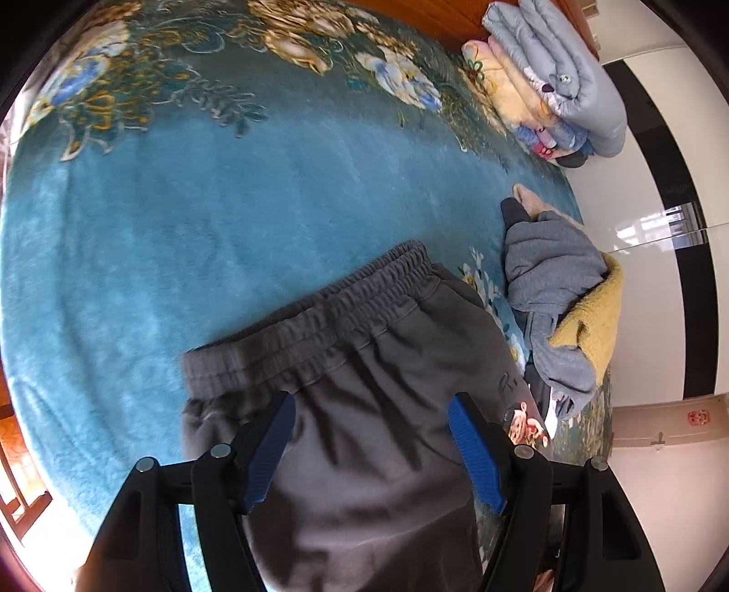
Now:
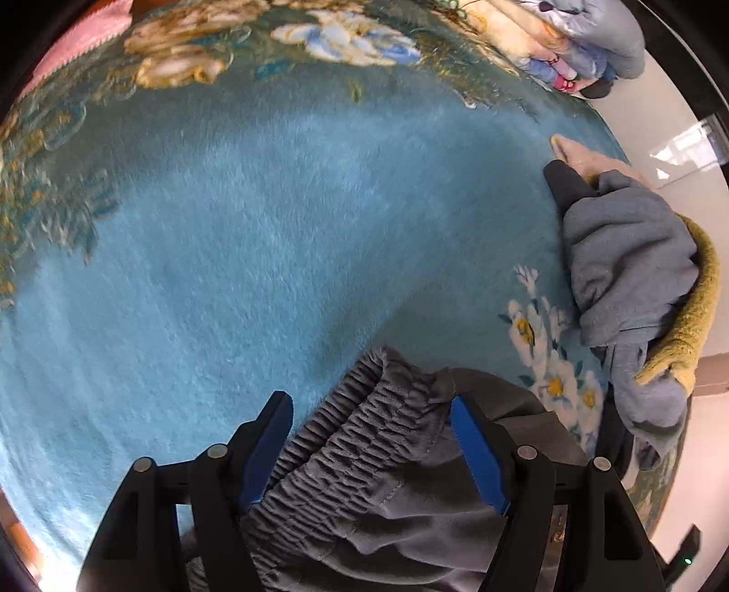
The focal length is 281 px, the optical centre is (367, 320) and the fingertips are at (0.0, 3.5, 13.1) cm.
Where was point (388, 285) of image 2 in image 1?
[405, 225]
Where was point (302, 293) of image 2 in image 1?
[367, 209]
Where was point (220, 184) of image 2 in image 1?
[330, 139]
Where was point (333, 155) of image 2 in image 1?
[387, 152]
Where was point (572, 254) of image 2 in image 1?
[508, 251]
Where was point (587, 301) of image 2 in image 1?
[514, 277]
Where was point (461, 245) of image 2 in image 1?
[442, 222]
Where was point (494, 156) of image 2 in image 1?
[471, 184]
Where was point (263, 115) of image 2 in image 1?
[353, 113]
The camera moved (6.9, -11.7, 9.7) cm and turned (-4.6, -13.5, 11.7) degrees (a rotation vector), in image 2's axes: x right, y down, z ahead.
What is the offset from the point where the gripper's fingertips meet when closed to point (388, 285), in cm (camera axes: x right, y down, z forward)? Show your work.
Match in image 1: (405, 225)
Lens distortion: too large to triangulate
Estimated depth ≈ 16.4 cm
Right of the camera = (x − centre x) × depth ÷ focal length = (388 − 367) × 16.4 ÷ 281 = 1.2 cm
Down from the camera = (y − centre y) × depth ÷ focal length = (285 − 320) × 16.4 ÷ 281 = -2.0 cm
From the fingertips = (right, down, depth) − fingertips = (1.2, -2.0, 16.4) − (0.0, 3.5, 13.1) = (1.2, -5.5, 3.3) cm
Would the fingertips close on that exact spot? no
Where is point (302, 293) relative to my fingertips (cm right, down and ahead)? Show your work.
Match in image 1: (367, 209)
Lens distortion: too large to triangulate
Estimated depth ≈ 14.5 cm
Right of the camera = (x − centre x) × depth ÷ focal length = (302 − 367) × 14.5 ÷ 281 = -3.4 cm
Down from the camera = (y − centre y) × depth ÷ focal length = (293 − 320) × 14.5 ÷ 281 = -1.4 cm
From the fingertips = (right, down, depth) − fingertips = (-3.4, -1.4, 14.5) − (0.0, 3.5, 13.1) = (-3.4, -4.9, 1.4) cm
Would the fingertips close on that exact spot? no
